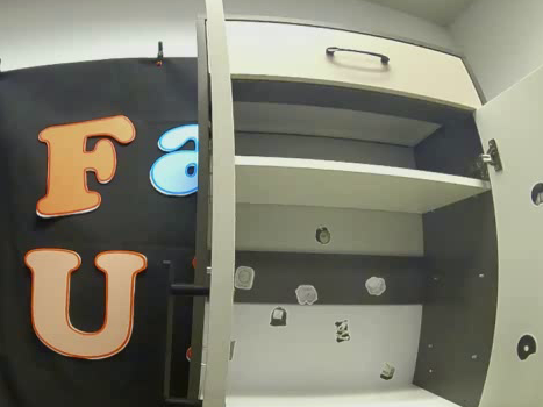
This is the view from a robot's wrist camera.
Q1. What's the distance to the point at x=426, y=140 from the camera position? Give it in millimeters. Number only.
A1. 875

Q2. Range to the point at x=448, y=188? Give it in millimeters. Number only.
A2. 675

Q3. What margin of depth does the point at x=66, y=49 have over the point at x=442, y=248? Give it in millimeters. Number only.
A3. 244

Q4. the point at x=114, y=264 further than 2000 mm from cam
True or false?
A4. false

